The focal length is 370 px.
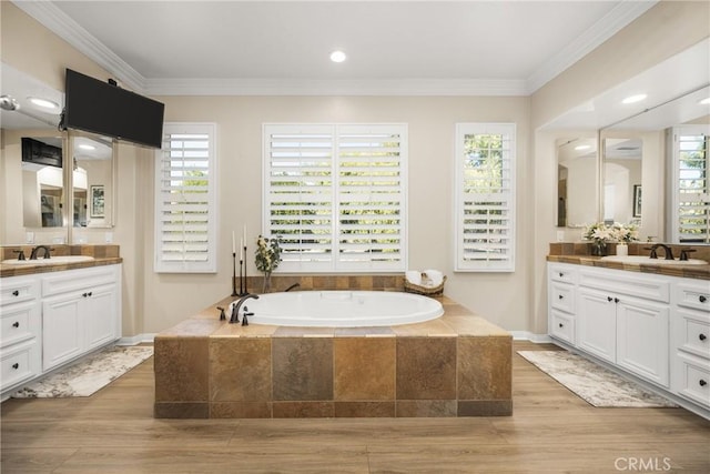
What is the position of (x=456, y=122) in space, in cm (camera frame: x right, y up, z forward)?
(107, 120, 392)

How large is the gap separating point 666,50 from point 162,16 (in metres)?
3.42

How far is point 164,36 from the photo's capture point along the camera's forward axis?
3027 millimetres

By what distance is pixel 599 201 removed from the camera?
3.82 metres

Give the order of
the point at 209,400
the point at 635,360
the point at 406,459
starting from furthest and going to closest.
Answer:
the point at 635,360, the point at 209,400, the point at 406,459

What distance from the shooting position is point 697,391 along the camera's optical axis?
2271 mm

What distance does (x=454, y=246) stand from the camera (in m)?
3.92

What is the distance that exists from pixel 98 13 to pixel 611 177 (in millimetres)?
4644

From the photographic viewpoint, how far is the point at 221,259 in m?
3.89

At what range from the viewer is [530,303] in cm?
395

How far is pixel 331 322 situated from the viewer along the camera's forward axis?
96.4 inches

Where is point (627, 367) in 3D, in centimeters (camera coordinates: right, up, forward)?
(202, -97, 277)

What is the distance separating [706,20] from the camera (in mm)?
2082

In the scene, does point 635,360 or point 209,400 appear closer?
point 209,400

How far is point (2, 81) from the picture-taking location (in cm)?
269

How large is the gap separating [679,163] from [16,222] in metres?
5.44

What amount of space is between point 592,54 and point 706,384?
8.20 ft

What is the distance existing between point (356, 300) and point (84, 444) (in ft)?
7.25

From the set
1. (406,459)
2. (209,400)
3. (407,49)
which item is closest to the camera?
(406,459)

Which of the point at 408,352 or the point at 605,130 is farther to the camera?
the point at 605,130

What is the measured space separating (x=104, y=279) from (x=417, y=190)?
10.3 ft

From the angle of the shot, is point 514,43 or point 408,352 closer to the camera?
point 408,352

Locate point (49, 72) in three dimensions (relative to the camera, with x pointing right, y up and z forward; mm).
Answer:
(-2294, 1232, 2803)
